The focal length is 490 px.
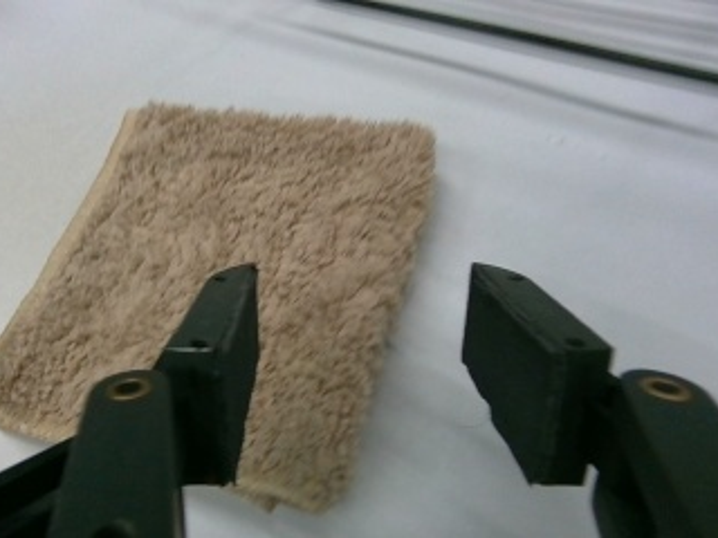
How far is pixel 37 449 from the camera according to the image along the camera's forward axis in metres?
0.143

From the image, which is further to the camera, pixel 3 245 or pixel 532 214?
pixel 3 245

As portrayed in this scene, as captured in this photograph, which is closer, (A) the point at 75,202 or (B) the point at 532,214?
(B) the point at 532,214

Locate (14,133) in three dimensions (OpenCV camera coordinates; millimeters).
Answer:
(-173, -68, 231)

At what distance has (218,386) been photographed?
6.8cm

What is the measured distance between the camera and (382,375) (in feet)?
0.474

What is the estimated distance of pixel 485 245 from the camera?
0.163 meters

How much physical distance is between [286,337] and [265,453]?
32 millimetres

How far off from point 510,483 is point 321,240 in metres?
0.085

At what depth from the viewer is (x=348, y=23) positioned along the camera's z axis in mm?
239

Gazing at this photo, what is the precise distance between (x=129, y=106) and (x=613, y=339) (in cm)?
22.6

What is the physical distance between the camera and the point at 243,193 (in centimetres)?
17.0

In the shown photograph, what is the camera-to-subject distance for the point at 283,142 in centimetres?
17.8

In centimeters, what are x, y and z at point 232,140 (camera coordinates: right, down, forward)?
(-4.9, -4.9, 18.3)

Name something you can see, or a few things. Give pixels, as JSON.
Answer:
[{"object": "folded towel", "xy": [259, 279]}]

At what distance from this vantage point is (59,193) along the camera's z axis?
0.203 metres

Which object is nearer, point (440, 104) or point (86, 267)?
point (86, 267)

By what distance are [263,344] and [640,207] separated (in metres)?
0.127
